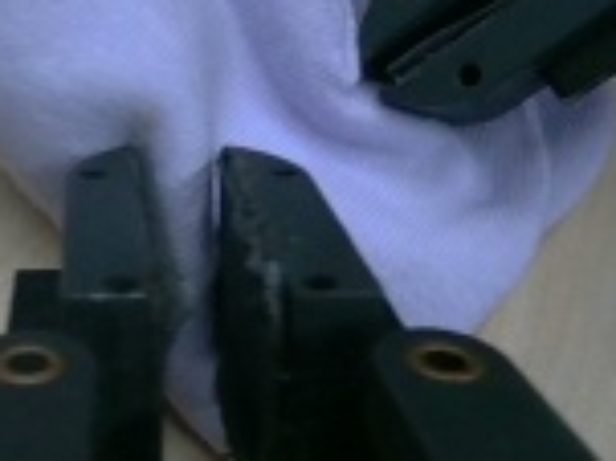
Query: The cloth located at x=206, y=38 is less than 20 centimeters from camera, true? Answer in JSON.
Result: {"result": true}
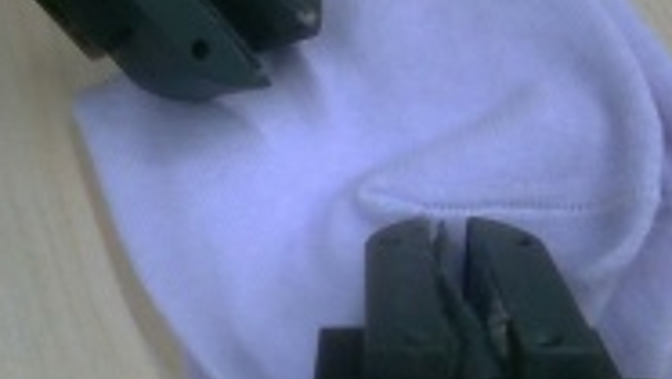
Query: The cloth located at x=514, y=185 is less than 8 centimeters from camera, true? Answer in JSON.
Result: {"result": false}
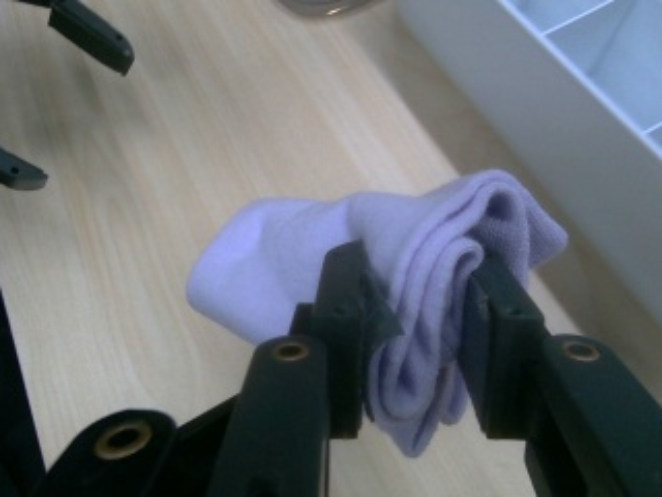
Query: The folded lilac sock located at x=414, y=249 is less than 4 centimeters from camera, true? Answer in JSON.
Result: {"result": false}
